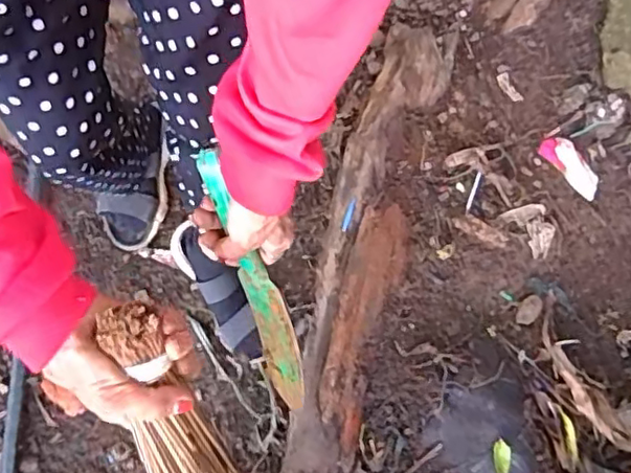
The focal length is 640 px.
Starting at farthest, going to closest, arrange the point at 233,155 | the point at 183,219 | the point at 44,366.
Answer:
the point at 183,219 → the point at 233,155 → the point at 44,366

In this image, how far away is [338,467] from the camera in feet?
2.90

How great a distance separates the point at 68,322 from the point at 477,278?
719 millimetres

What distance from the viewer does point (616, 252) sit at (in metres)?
1.08

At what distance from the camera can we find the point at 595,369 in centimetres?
97.7

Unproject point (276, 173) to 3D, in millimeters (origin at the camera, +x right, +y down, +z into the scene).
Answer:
(-25, -41, 417)

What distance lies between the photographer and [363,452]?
0.88 metres

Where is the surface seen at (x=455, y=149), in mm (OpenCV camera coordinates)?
(224, -140, 1020)

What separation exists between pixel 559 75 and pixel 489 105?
13.1 centimetres

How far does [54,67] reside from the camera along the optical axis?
0.56 meters

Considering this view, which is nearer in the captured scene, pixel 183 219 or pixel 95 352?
pixel 95 352

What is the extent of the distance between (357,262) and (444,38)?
425mm

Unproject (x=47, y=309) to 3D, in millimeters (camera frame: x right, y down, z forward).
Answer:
(-159, 43, 384)

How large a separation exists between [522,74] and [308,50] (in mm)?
820

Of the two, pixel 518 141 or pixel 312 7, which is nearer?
pixel 312 7

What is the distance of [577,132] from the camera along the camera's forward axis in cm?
105.2

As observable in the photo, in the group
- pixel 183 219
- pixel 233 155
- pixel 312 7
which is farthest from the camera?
pixel 183 219

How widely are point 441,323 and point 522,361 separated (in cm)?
13.2

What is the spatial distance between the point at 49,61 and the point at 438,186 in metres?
0.62

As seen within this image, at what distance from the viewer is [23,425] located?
935 mm

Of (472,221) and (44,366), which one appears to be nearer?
(44,366)

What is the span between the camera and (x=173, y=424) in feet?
1.40

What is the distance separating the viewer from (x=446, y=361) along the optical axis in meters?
0.91
